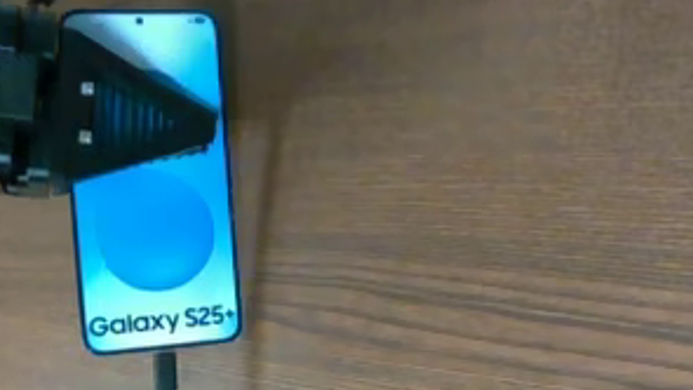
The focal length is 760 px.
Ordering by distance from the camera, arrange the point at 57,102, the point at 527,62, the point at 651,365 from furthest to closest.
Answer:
the point at 527,62 → the point at 57,102 → the point at 651,365

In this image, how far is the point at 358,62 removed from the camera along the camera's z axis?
14.46 inches

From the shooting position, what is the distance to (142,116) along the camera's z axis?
0.330 m

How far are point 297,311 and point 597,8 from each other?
17.8 cm

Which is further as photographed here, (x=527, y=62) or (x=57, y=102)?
(x=527, y=62)

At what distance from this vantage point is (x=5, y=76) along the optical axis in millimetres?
289

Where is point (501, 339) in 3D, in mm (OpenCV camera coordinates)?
(61, 58, 311)

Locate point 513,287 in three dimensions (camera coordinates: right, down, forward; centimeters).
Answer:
(6.5, 3.8, 31.3)

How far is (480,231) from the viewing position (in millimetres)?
324

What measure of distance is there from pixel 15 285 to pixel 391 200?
259mm

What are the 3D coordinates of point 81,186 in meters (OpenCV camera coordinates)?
(-0.120, -0.004, 0.335)

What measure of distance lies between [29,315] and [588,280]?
0.323 metres

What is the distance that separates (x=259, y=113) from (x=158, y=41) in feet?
0.211

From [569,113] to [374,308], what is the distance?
11.2 cm

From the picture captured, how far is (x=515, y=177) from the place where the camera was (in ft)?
1.054

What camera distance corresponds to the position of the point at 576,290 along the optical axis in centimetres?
30.1

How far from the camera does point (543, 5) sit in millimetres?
330

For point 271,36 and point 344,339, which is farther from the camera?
point 271,36

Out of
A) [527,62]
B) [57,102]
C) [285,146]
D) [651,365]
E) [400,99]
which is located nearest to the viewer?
[651,365]

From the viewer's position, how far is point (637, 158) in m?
0.301

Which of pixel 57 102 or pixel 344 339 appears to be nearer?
pixel 57 102

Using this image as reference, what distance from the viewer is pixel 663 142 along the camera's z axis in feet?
0.979

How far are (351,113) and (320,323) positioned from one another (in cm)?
9.8
